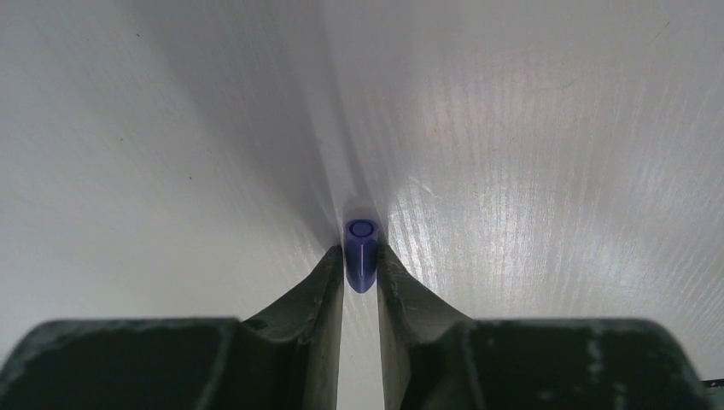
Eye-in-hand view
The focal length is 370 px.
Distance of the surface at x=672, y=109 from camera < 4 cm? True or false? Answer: False
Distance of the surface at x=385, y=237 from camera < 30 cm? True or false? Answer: True
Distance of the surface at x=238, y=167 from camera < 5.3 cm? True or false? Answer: False
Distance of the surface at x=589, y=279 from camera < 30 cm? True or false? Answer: True
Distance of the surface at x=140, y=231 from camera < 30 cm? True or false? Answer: True
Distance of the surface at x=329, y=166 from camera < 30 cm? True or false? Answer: True
